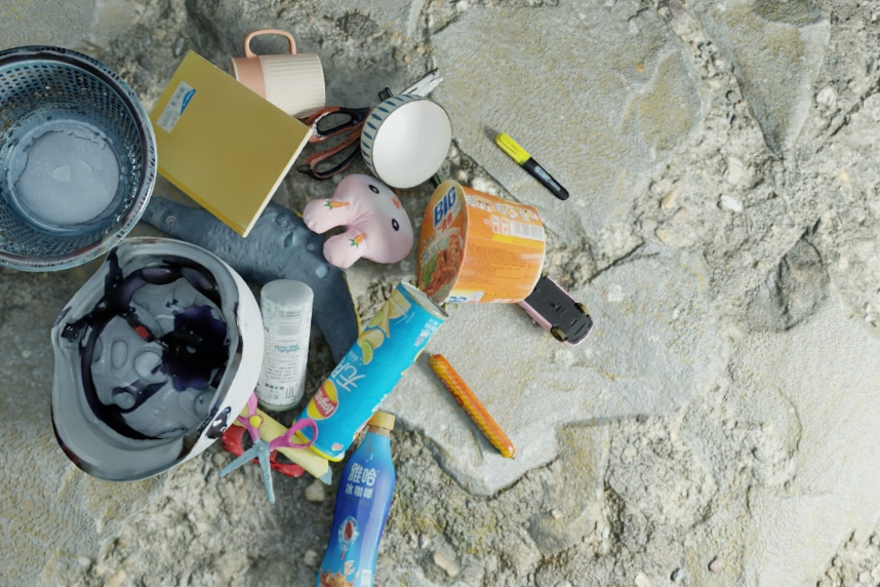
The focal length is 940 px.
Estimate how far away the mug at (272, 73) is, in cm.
115.1
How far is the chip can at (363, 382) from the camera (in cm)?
107.5
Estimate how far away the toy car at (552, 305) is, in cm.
118.5
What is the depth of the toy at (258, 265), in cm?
111.5
